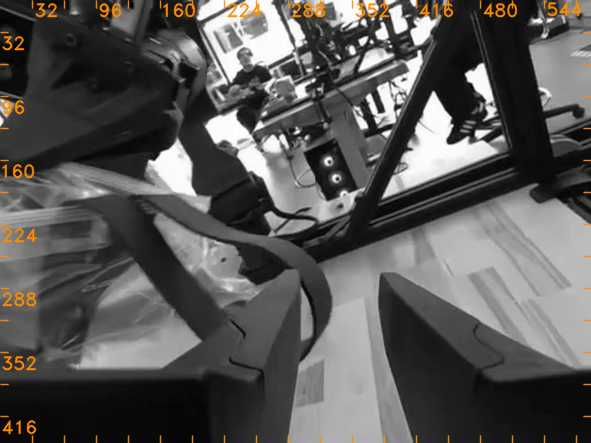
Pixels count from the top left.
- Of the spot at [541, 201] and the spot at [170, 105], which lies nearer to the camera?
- The spot at [170, 105].
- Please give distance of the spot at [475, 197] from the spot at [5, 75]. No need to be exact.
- ~0.46 m.
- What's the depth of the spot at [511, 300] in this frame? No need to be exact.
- ~0.33 m.
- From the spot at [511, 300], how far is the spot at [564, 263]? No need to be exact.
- ~0.06 m.
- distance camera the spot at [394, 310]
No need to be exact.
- ~0.09 m.
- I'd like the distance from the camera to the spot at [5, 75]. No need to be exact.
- ~0.20 m.
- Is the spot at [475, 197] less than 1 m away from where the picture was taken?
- Yes.
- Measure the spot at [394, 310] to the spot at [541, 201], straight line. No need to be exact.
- ~0.42 m.
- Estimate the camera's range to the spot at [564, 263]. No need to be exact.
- ~0.34 m.
